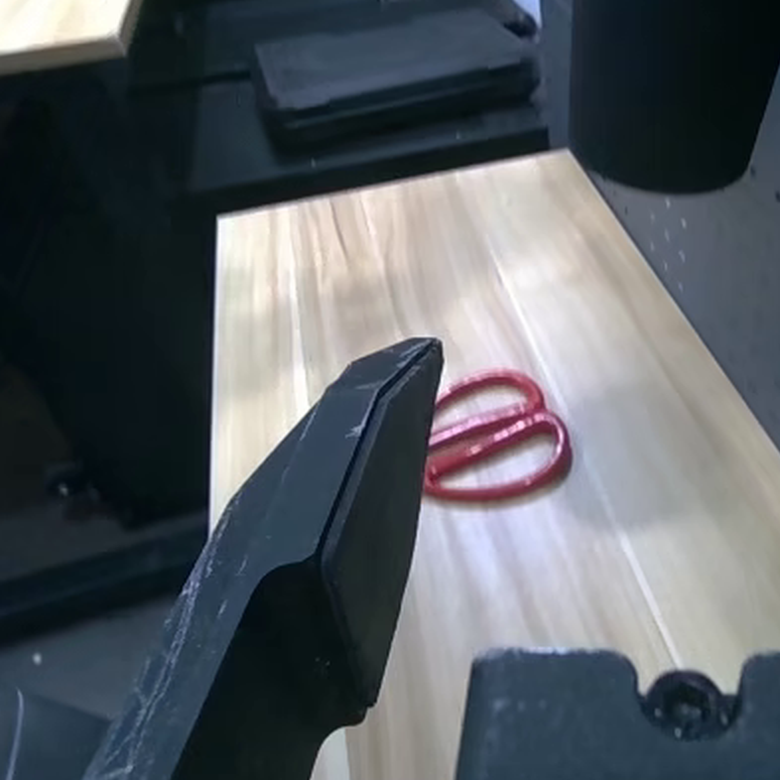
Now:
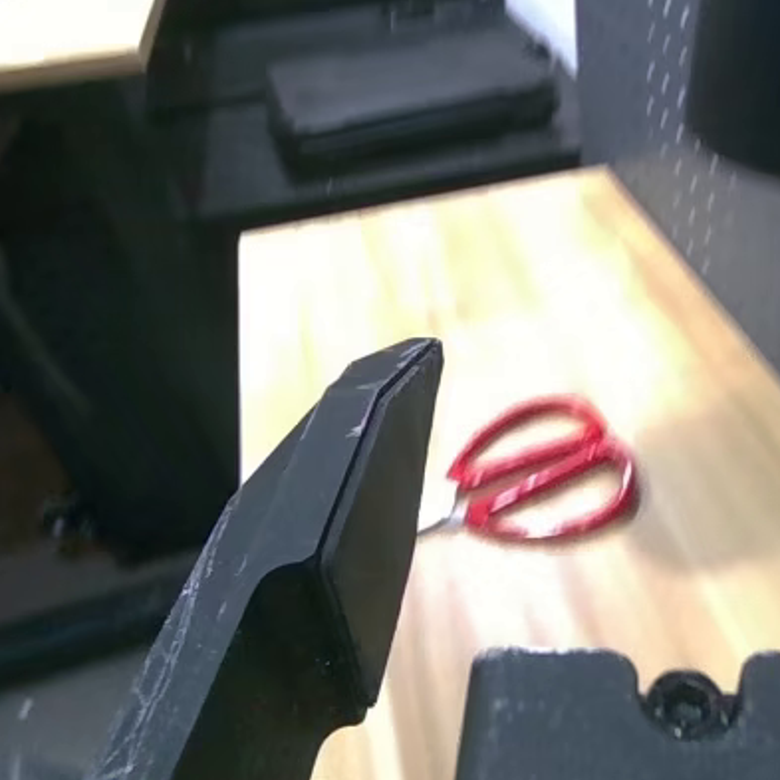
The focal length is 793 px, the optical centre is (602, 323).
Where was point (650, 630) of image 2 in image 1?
[571, 581]
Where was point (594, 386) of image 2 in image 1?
[537, 356]
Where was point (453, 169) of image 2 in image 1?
[433, 147]
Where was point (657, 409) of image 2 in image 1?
[595, 381]
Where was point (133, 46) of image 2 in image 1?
[114, 33]
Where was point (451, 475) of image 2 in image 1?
hidden
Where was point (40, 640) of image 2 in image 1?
[47, 594]
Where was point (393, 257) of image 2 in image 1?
[362, 236]
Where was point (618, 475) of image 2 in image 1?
[553, 442]
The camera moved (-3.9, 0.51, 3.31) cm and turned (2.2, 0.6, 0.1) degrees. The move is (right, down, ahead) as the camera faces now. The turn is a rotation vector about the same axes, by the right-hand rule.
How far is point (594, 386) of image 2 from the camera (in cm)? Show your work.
Same point in image 1: (537, 356)
Lens distortion: small
Corrected for the turn = (537, 356) rotated by (-2.2, -0.6, -0.1) degrees = (529, 387)
Disparity in x = 529 − 594 = -65 px
Pixels from centre = 529 − 602 = -73 px
Depth = (focal length × move right − pixels from centre × move ahead) ÷ disparity = (793 × (-3.9) − (-73) × 3.31) ÷ (-65) = (-3092.7 − (-241.63)) ÷ (-65) = -2851.07 ÷ (-65) = 43.9 cm
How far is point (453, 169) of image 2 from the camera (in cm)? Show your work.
Same point in image 1: (433, 147)
Lens distortion: small
Corrected for the turn = (433, 147) rotated by (-2.2, -0.6, -0.1) degrees = (425, 179)
Disparity in x = 425 − 453 = -28 px
Pixels from centre = 425 − 602 = -177 px
Depth = (focal length × move right − pixels from centre × move ahead) ÷ disparity = (793 × (-3.9) − (-177) × 3.31) ÷ (-28) = (-3092.7 − (-585.87)) ÷ (-28) = -2506.83 ÷ (-28) = 89.5 cm
